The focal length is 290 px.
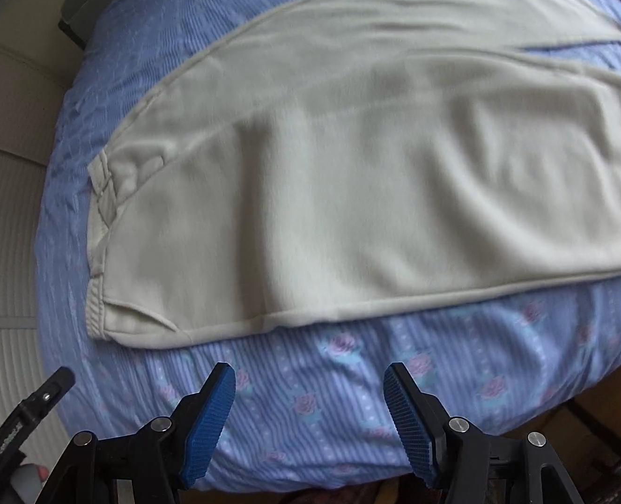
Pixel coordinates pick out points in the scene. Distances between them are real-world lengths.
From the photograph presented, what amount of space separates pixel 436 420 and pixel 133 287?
323 millimetres

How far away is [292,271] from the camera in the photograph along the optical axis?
0.214 metres

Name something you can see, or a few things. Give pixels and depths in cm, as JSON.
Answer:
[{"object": "pants", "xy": [351, 178], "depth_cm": 22.5}]

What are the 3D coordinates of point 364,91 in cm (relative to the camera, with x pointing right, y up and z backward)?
(4.7, 14.4, -22.4)

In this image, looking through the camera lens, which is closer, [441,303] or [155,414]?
[441,303]

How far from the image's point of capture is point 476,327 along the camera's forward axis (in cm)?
19.2

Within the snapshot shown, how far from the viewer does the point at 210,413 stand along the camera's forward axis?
3.29 inches

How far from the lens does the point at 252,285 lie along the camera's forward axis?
244 millimetres

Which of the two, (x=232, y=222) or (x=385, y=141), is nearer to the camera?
(x=385, y=141)

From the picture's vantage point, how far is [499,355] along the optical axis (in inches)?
7.25

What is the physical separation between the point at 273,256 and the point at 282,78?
19.7 centimetres

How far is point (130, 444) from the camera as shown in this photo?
60 millimetres

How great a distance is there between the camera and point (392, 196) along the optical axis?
217 millimetres

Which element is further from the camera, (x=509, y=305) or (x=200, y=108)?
(x=200, y=108)

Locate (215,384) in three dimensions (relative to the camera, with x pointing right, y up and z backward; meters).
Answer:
(-0.036, -0.049, -0.096)

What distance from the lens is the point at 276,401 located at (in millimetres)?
237

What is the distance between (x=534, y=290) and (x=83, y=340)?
59.7cm

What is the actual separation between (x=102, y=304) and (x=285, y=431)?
268 millimetres
